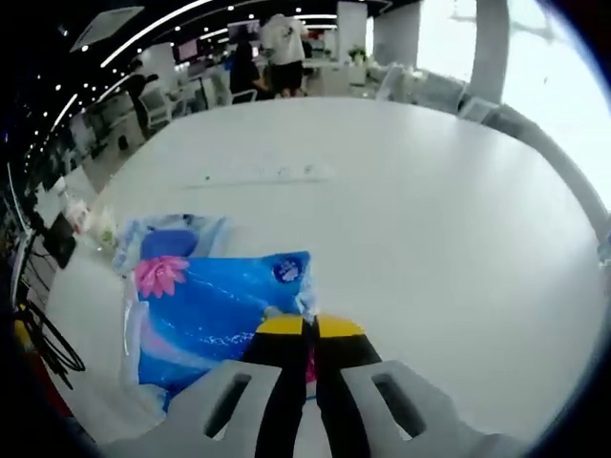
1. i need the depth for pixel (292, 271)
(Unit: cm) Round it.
I'd say 12 cm.
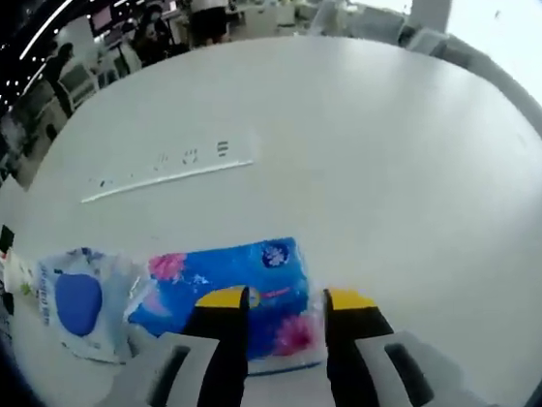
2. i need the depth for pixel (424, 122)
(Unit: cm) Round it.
I'd say 25 cm.
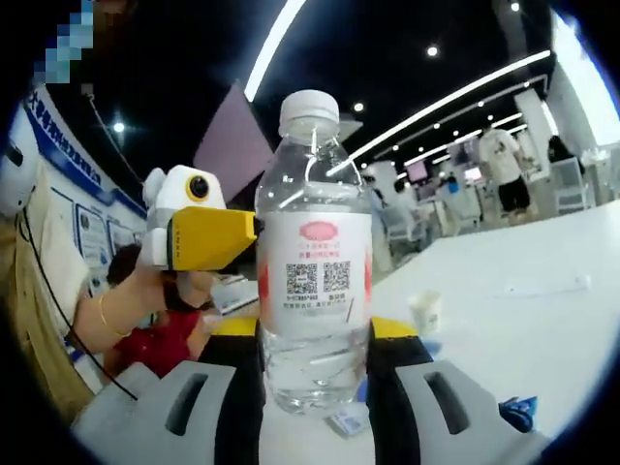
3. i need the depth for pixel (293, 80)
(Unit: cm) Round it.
I'd say 216 cm.
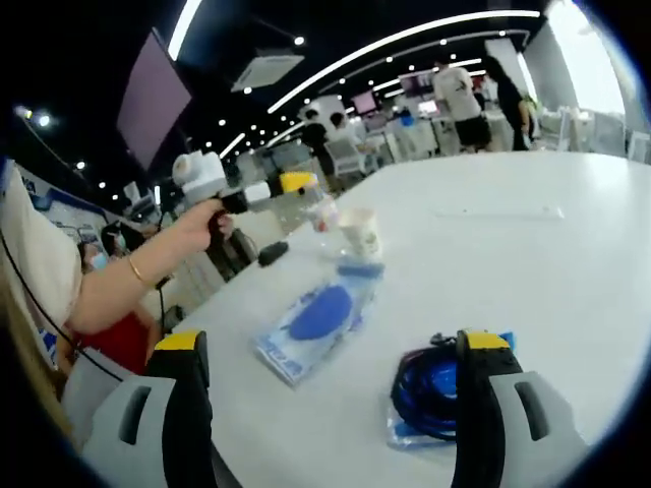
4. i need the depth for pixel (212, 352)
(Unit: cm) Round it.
I'd say 31 cm.
